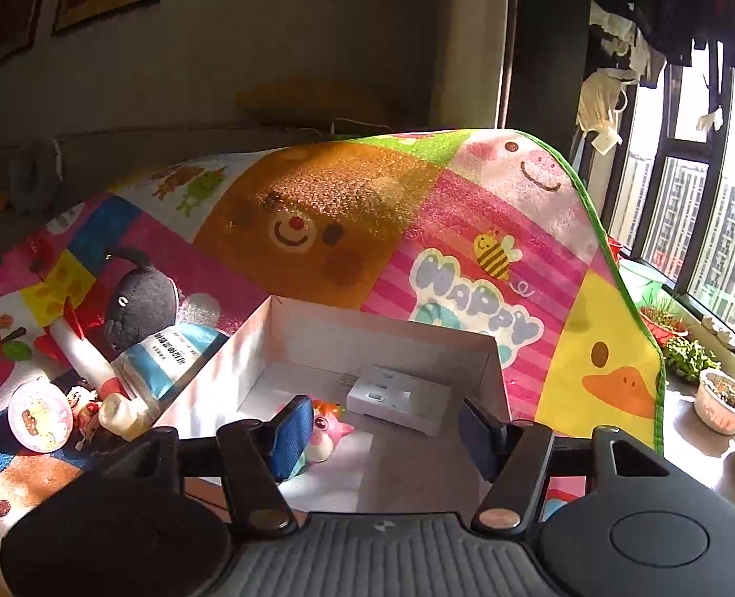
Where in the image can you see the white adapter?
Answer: (400,397)
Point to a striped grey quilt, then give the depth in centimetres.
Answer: striped grey quilt not found
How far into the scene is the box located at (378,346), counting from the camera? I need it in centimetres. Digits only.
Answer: 32.6
